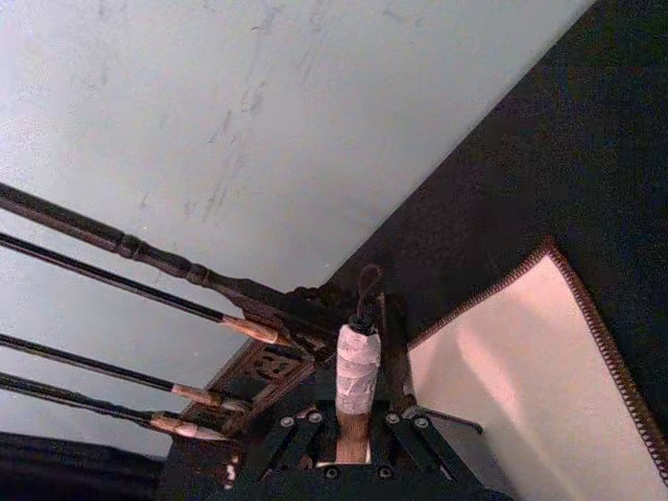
the spot at <81, 203> range from camera = 419mm
deeper of the spot at <603, 258> and the spot at <311, 96> = the spot at <311, 96>
real distance the spot at <209, 95> to the spot at <292, 403> = 315mm
